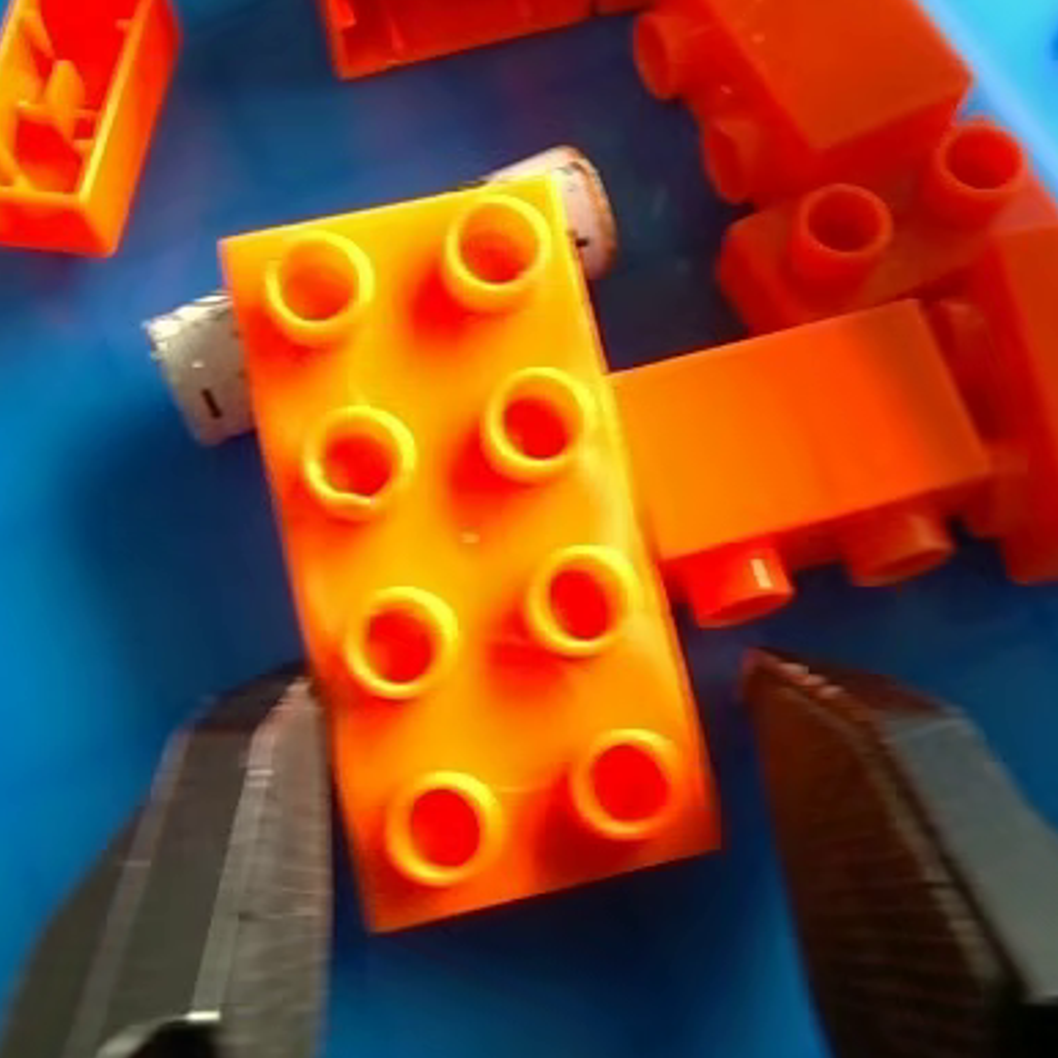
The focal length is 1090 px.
What's the grasp width for the orange eight-stud brick (meters)?
0.031 m.
longest dimension the orange eight-stud brick
(in meters)
0.062 m.
